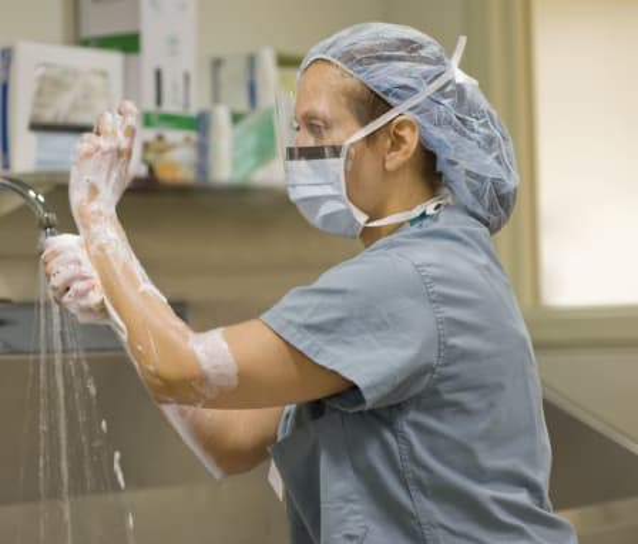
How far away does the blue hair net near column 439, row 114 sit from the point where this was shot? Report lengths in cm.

180.3

